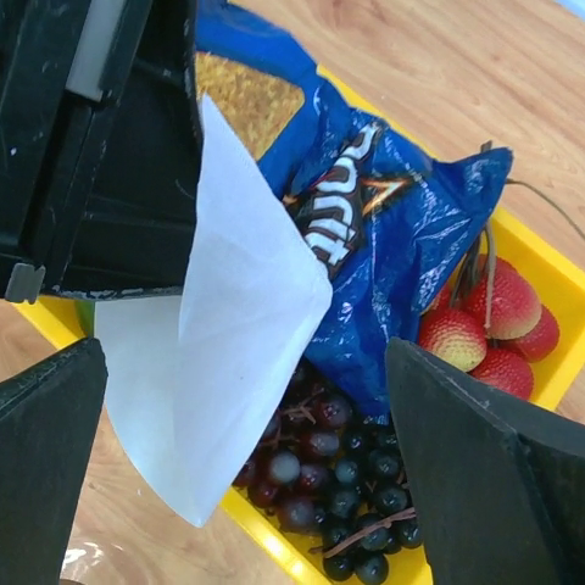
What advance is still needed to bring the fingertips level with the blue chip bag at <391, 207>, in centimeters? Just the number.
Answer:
14.0
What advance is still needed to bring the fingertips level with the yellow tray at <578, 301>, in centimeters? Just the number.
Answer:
11.7
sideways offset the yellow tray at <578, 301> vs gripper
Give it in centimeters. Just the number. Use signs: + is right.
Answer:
20.8
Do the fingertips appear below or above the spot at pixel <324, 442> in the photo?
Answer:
above
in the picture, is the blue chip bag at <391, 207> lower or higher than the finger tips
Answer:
higher
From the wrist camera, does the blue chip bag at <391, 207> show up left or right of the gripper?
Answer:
right
